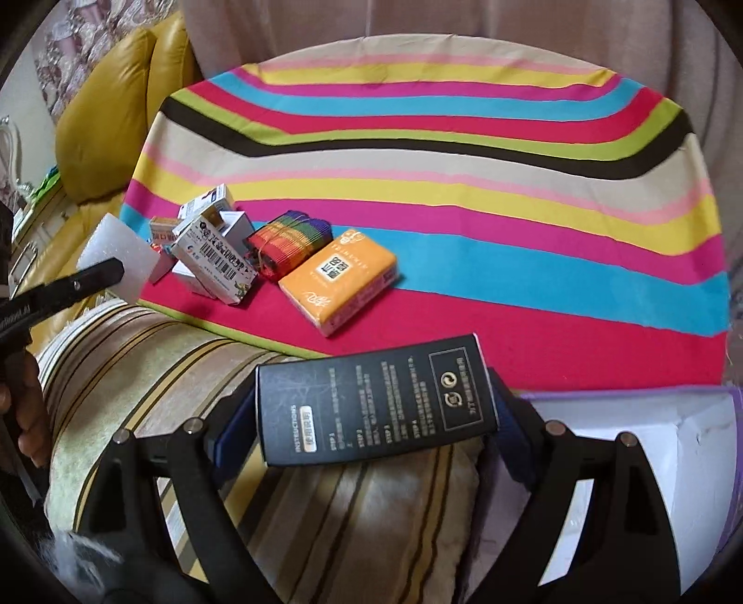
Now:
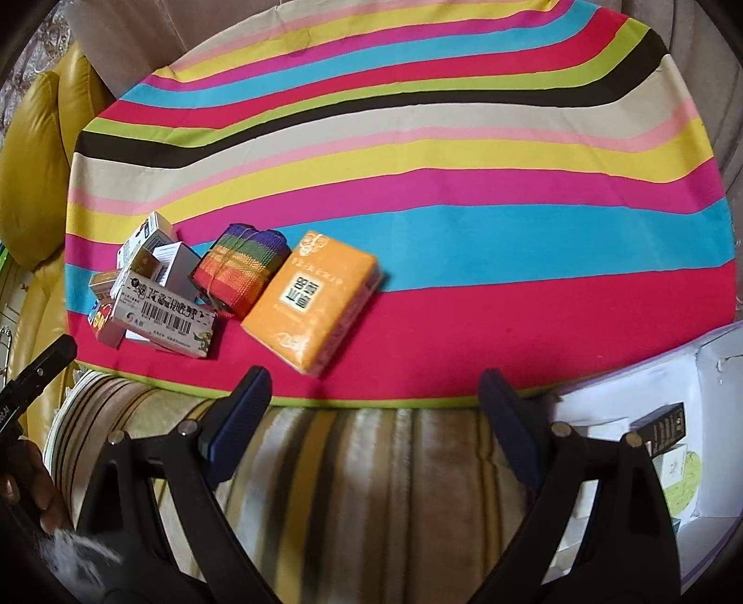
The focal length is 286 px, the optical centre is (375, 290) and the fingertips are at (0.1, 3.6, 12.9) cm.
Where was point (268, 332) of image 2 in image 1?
[300, 290]
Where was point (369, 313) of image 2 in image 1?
[381, 300]
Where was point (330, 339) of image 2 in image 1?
[345, 308]
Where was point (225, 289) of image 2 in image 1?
[276, 250]
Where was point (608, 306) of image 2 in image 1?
[584, 341]
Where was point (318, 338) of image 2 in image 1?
[337, 302]
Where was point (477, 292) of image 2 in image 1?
[472, 305]
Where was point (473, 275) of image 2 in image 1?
[472, 292]
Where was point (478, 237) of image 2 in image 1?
[484, 265]
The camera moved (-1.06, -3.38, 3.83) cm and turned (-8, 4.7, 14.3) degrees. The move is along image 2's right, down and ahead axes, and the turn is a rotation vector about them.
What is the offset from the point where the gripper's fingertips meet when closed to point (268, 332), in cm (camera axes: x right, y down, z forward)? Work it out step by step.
Same point in image 1: (300, 290)
Lens distortion: small
Without the rotation = (300, 290) rotated by (8, -4.7, -14.3) degrees = (271, 272)
Parallax in y = 272 - 332 = -60 px
Pixels from centre = 272 - 290 = -18 px
Depth = (focal length * move down - pixels from centre * move ahead) / parallax = (286 * (-3.38) - (-18) * 3.83) / (-60) = (-966.68 - (-68.94)) / (-60) = -897.74 / (-60) = 15.0 cm
Right of the camera ~ -5.9 cm
Down from the camera ~ 2.4 cm
Offset = (right, down, depth) - fingertips = (-5.9, 2.4, 15.0) - (0.1, 3.6, 12.9) = (-6.0, -1.2, 2.1) cm
If I closed now, would that point be between the fingertips? no
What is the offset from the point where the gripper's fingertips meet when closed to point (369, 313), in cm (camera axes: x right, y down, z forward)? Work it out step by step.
Same point in image 1: (381, 300)
Lens distortion: small
Without the rotation = (381, 300) rotated by (8, -4.7, -14.3) degrees = (355, 261)
Parallax in y = 261 - 313 = -52 px
Pixels from centre = 261 - 290 = -29 px
Depth = (focal length * move down - pixels from centre * move ahead) / parallax = (286 * (-3.38) - (-29) * 3.83) / (-52) = (-966.68 - (-111.07)) / (-52) = -855.61 / (-52) = 16.5 cm
Right of the camera = (x - centre x) * depth / focal length = (369 - 375) * 16.5 / 286 = -0.3 cm
Down from the camera = (y - centre y) * depth / focal length = (313 - 290) * 16.5 / 286 = 1.3 cm
Offset = (right, down, depth) - fingertips = (-0.3, 1.3, 16.5) - (0.1, 3.6, 12.9) = (-0.4, -2.3, 3.6) cm
If I closed now, would that point be between the fingertips? no
